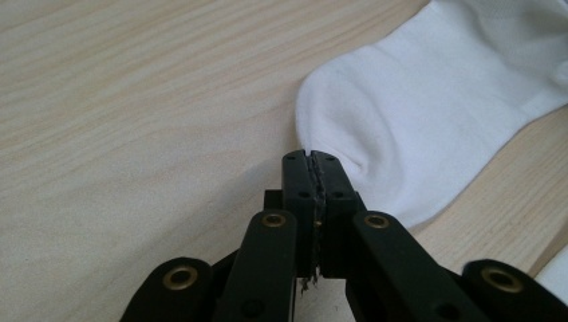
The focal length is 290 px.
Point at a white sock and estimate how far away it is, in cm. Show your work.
Location: (414, 105)
Edges: (396, 30), (497, 149)
Span in the image = √((497 − 396)² + (149 − 30)²) = 156 px
Physical span ≈ 8.2 cm
Distance from the camera = focal length × physical span ÷ span in the image = 290 × 8.2 ÷ 156 = 15.2 cm
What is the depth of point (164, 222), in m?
0.108
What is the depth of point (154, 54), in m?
0.135
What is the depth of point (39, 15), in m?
0.133
